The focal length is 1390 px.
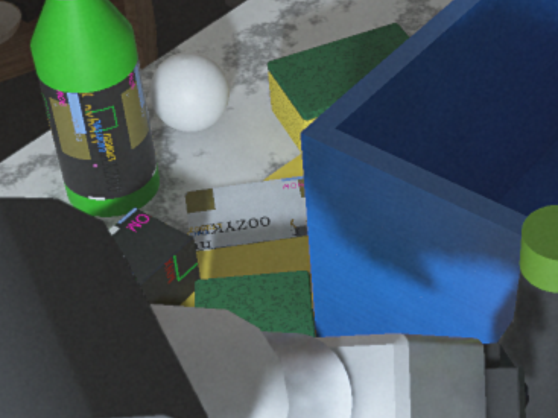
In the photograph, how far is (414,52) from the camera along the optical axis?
0.697 m

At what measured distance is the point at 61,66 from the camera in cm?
80.0

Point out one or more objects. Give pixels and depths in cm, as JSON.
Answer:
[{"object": "ball", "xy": [189, 91], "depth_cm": 89.5}, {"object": "bottle", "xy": [93, 91], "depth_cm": 81.0}, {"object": "card", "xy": [247, 213], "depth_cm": 86.8}]

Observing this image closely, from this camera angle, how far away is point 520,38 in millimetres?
786

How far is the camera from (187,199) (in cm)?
88.1

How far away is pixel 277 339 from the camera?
1.346 ft
